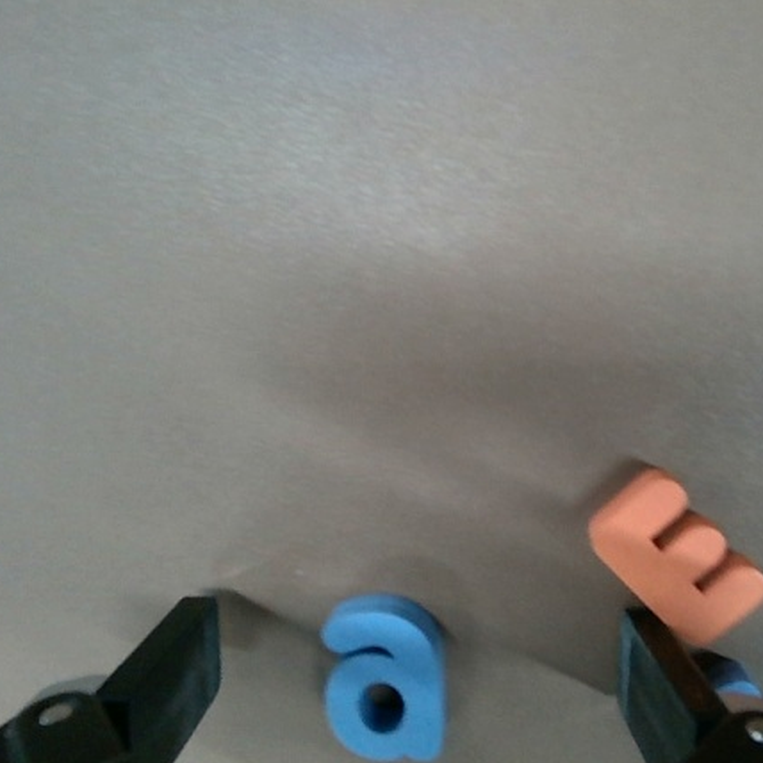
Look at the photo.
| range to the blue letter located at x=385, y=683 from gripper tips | 1.8 cm |
